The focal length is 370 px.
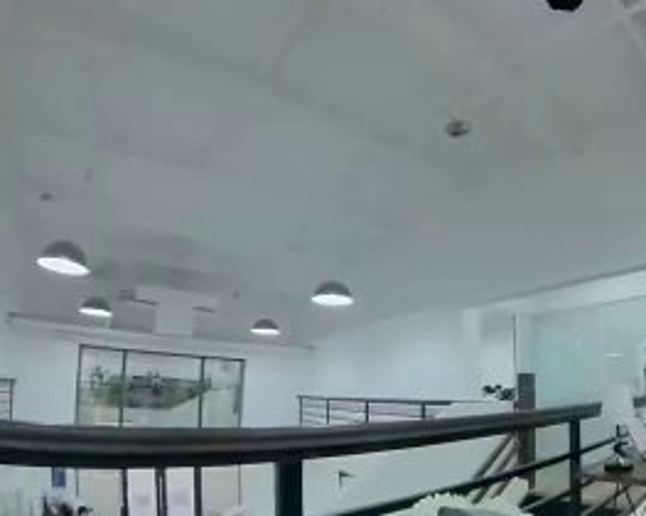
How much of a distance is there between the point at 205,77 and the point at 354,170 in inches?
72.70

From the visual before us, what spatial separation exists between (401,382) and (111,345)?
17.585ft

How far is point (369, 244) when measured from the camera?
5967 mm

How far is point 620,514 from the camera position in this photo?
1.568 m

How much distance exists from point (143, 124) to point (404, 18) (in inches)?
107.65

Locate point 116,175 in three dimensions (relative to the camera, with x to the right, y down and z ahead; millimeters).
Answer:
(-2529, -1034, 4619)

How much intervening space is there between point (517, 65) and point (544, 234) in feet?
5.439

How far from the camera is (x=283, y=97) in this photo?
11.303 feet

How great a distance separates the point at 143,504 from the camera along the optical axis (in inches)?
273.65

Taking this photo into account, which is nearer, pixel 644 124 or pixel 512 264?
pixel 644 124

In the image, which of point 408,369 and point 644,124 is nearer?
point 644,124

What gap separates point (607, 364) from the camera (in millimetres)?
3604

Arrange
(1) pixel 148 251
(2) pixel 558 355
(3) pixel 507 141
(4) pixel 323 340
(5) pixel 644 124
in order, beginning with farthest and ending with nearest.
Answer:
(4) pixel 323 340, (1) pixel 148 251, (2) pixel 558 355, (3) pixel 507 141, (5) pixel 644 124

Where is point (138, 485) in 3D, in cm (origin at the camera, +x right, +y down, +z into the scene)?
(-422.3, 452.4, 708.5)

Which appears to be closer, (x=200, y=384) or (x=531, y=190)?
(x=531, y=190)

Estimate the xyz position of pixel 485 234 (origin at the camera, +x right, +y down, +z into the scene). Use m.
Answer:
(1.811, -0.315, 3.969)

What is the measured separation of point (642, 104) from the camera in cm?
241.5

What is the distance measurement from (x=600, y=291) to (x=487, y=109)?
285.4 cm

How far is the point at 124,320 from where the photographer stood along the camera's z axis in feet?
22.728

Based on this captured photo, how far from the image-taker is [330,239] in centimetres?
592.3

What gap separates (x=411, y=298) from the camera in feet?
16.227

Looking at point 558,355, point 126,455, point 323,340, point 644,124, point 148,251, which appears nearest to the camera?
point 126,455

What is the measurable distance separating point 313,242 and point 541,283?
11.982 ft
